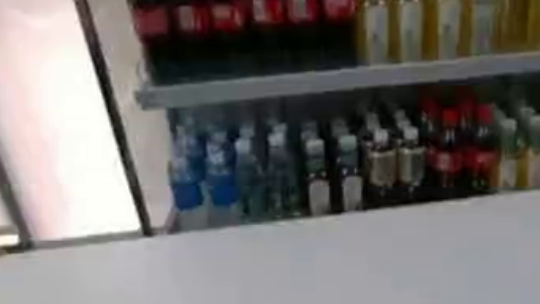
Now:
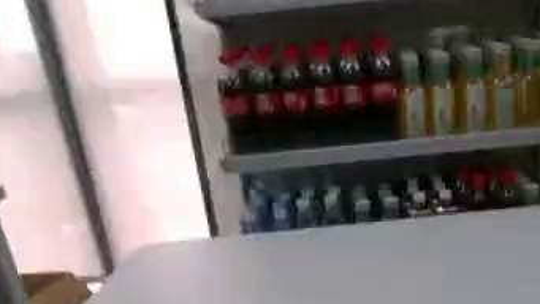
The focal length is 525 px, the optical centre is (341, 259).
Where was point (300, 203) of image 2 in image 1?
[239, 145]
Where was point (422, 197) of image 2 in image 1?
[384, 136]
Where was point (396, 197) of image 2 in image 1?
[354, 136]
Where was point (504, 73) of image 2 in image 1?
out of view
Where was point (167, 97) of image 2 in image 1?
[67, 8]
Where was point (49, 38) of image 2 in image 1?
out of view
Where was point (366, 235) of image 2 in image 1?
[349, 239]
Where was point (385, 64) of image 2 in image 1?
out of view
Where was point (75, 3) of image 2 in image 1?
out of view
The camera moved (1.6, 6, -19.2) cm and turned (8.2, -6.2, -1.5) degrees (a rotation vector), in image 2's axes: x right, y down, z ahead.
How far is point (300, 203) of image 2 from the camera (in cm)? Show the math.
Same point in image 1: (239, 145)
Lens distortion: small
With the camera's turn undone = (239, 145) rotated by (-8.2, 6.2, 1.5) degrees = (300, 221)
Disparity in y = 221 − 203 = 18 px
Pixels from centre = 221 − 259 = -38 px
Depth = (focal length × move down − pixels from centre × move ahead) / disparity = (525 × 6 − (-38) × (-19.2)) / 18 = (3150 − 729.6) / 18 = 2420.4 / 18 = 134.5 cm
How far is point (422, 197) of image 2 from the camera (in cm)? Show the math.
Same point in image 1: (384, 136)
Lens distortion: small
With the camera's turn undone = (384, 136) rotated by (-8.2, 6.2, 1.5) degrees = (443, 214)
Disparity in x = 443 − 422 = 21 px
Pixels from centre = 443 − 341 = 102 px
Depth = (focal length × move right − pixels from centre × move ahead) / disparity = (525 × 1.6 − 102 × (-19.2)) / 21 = (840 − (-1958.4)) / 21 = 2798.4 / 21 = 133.3 cm
